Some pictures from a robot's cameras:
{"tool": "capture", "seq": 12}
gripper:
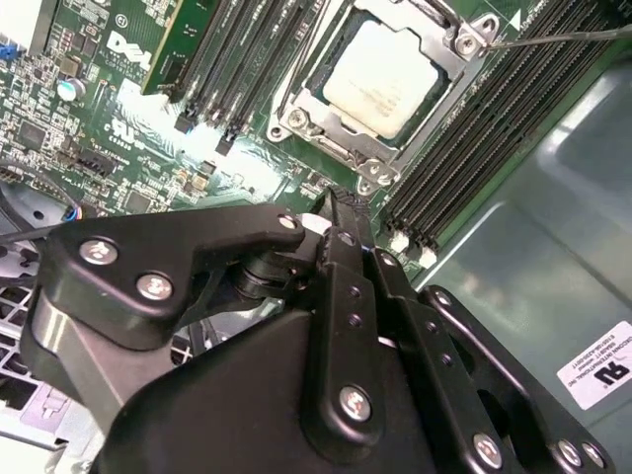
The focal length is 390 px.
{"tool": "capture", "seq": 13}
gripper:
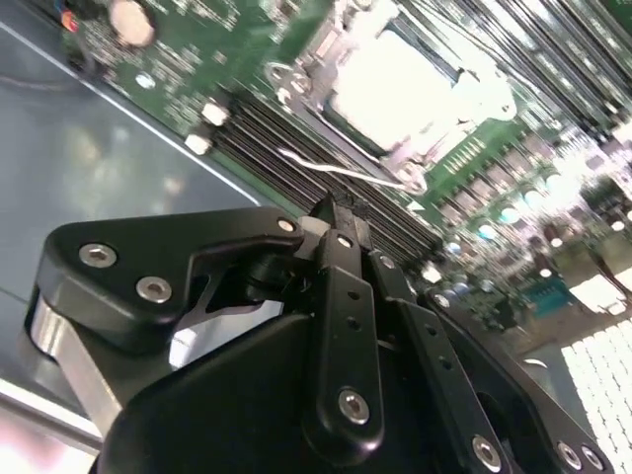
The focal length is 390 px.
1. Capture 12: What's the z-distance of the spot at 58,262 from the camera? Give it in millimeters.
about 63 millimetres
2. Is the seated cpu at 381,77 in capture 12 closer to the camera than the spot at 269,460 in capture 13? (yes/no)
no
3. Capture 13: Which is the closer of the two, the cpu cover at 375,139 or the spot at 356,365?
the spot at 356,365
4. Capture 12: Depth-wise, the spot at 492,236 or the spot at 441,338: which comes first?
the spot at 441,338
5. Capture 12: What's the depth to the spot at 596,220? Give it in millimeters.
about 159 millimetres
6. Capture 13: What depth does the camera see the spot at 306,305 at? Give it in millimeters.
about 97 millimetres
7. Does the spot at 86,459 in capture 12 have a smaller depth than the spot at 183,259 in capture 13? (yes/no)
no
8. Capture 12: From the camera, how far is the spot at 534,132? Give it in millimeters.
about 201 millimetres
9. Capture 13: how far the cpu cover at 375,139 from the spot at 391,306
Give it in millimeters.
about 112 millimetres
